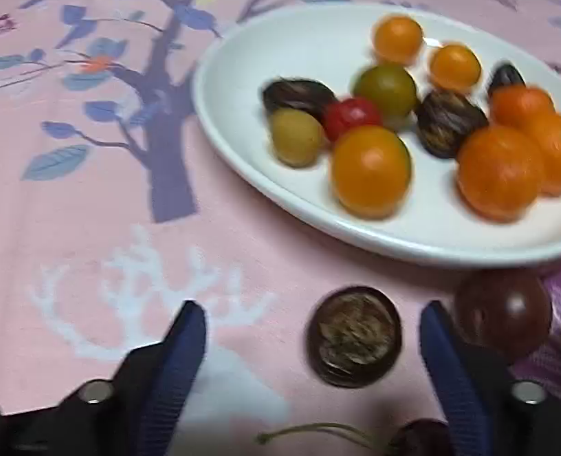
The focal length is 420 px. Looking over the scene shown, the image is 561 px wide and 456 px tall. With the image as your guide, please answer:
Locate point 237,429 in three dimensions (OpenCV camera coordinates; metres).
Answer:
(-0.016, 0.072, 0.138)

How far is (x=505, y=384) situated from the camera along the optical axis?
0.255 ft

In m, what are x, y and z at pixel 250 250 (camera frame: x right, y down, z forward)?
(-0.013, 0.010, 0.185)

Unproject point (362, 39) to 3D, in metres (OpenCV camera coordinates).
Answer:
(0.062, -0.145, 0.300)

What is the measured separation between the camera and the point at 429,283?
177 millimetres

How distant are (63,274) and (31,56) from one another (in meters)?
0.243

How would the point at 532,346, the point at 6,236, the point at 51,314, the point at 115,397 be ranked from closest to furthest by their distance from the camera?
the point at 115,397, the point at 532,346, the point at 51,314, the point at 6,236

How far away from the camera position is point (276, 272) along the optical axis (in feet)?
0.585

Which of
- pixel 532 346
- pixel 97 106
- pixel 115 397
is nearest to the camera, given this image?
pixel 115 397

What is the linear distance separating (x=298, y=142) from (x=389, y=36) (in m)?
0.140

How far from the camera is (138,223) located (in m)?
0.195

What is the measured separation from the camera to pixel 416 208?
195 millimetres

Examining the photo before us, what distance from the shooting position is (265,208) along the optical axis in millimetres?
198

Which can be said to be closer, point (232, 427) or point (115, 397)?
point (115, 397)

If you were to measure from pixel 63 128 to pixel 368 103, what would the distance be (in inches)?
7.37

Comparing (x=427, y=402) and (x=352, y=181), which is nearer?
(x=427, y=402)

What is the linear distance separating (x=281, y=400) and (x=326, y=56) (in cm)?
23.4

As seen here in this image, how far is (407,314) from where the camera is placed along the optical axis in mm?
168

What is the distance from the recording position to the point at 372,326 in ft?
0.478

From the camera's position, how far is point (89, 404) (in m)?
0.073

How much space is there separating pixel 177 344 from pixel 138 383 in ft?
0.053

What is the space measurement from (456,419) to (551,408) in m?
0.024

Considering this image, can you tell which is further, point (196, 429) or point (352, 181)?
point (352, 181)
